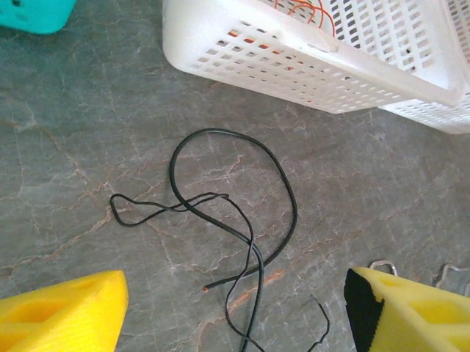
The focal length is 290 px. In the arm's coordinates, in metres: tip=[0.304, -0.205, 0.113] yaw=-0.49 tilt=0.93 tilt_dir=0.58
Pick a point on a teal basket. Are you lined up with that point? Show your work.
Teal basket: at (34, 16)
Going straight down, the gripper lands at: (147, 280)
Offset right in the image ≈ -0.081 m
Offset up in the image ≈ 0.133 m
Image right, in the arm's axes = (cos(yaw), sin(yaw)) = (cos(-0.49), sin(-0.49)) = (0.882, -0.471)
Image up, in the arm's axes = (-sin(yaw), cos(yaw)) = (0.471, 0.882)
Move = offset right × image right + offset up × image up = -0.081 × (0.882, -0.471) + 0.133 × (0.471, 0.882) = (-0.009, 0.155) m
Goal = tip + move = (0.304, -0.205) + (-0.009, 0.155) = (0.295, -0.050) m
Length of the move = √((-0.009)² + 0.155²) = 0.155 m
Lined up (within 0.02 m)? 0.155 ≥ 0.02, so no
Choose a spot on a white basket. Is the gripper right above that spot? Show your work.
White basket: at (240, 43)
Going straight down, the gripper lands at: (147, 280)
Offset right in the image ≈ 0.022 m
Offset up in the image ≈ 0.131 m
Image right, in the arm's axes = (cos(yaw), sin(yaw)) = (cos(-0.49), sin(-0.49)) = (0.882, -0.471)
Image up, in the arm's axes = (-sin(yaw), cos(yaw)) = (0.471, 0.882)
Move = offset right × image right + offset up × image up = 0.022 × (0.882, -0.471) + 0.131 × (0.471, 0.882) = (0.081, 0.105) m
Goal = tip + move = (0.304, -0.205) + (0.081, 0.105) = (0.385, -0.100) m
Length of the move = √(0.081² + 0.105²) = 0.133 m
Lined up (within 0.02 m)? 0.133 ≥ 0.02, so no
